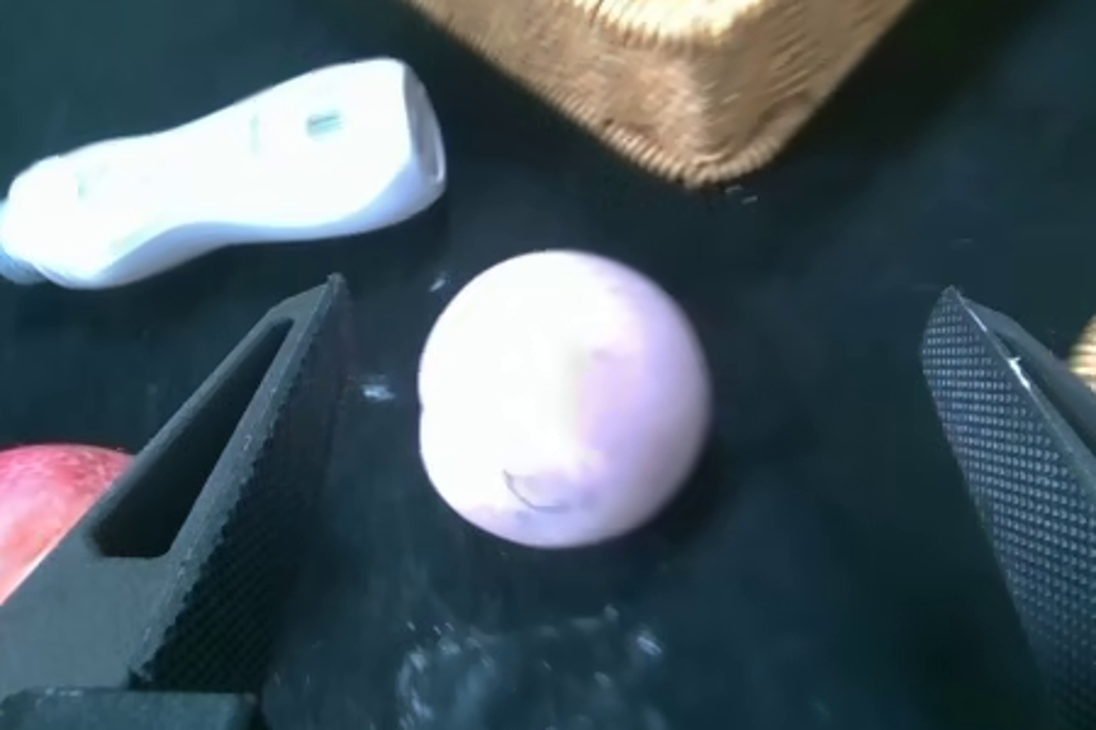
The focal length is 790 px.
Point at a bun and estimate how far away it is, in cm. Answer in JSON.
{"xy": [563, 400], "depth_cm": 15.6}
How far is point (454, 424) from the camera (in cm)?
16.6
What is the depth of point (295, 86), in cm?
22.2
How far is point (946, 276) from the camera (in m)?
0.201
